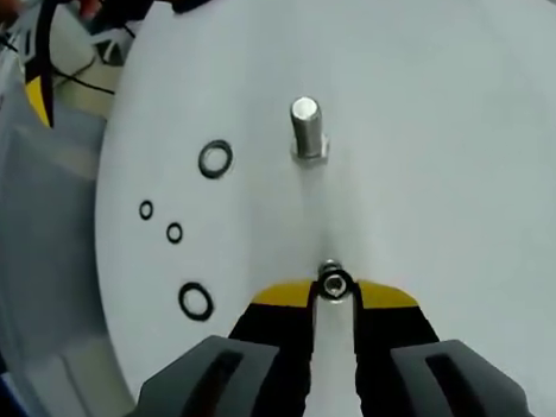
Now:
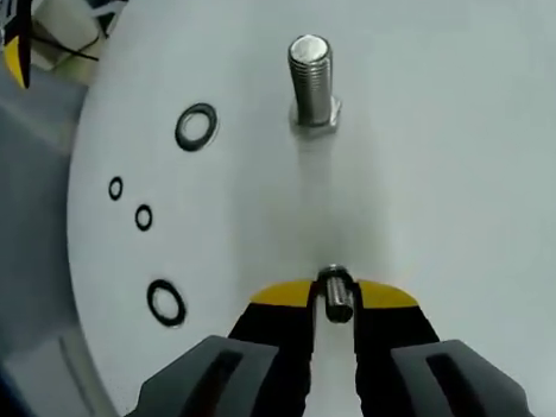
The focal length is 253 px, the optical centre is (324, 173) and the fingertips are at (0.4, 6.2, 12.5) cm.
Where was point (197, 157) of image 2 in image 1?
[219, 183]
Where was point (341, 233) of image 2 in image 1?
[335, 241]
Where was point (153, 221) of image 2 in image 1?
[183, 235]
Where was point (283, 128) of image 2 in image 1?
[286, 159]
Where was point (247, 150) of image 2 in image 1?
[259, 177]
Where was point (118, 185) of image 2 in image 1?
[148, 207]
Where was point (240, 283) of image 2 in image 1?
[252, 282]
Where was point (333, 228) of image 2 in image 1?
[329, 238]
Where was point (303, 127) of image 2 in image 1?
[301, 159]
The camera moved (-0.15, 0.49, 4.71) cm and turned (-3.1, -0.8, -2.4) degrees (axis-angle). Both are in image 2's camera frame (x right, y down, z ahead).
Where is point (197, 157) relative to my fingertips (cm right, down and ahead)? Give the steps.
In image 1: (219, 183)
Lens distortion: too large to triangulate
Estimated depth ≈ 15.1 cm
Right of the camera ≈ -8.3 cm
Down from the camera ≈ -1.0 cm
From the fingertips = (right, down, depth) - fingertips = (-8.3, -1.0, 15.1) - (0.4, 6.2, 12.5) = (-8.7, -7.2, 2.6) cm
Would the fingertips close on that exact spot? no
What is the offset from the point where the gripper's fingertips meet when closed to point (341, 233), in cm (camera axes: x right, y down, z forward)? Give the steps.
In image 1: (335, 241)
Lens distortion: small
With the camera's turn undone = (335, 241) rotated by (3.1, 0.8, 2.4) degrees = (336, 227)
Shift in y = 227 - 233 = -6 px, too small to triangulate
Estimated depth ≈ 14.0 cm
Right of the camera = (x - centre x) × depth / focal length = (341 - 324) × 14.0 / 253 = 0.9 cm
Down from the camera = (y - centre y) × depth / focal length = (233 - 173) × 14.0 / 253 = 3.3 cm
From the fingertips = (right, down, depth) - fingertips = (0.9, 3.3, 14.0) - (0.4, 6.2, 12.5) = (0.5, -2.9, 1.5) cm
Would the fingertips close on that exact spot? no
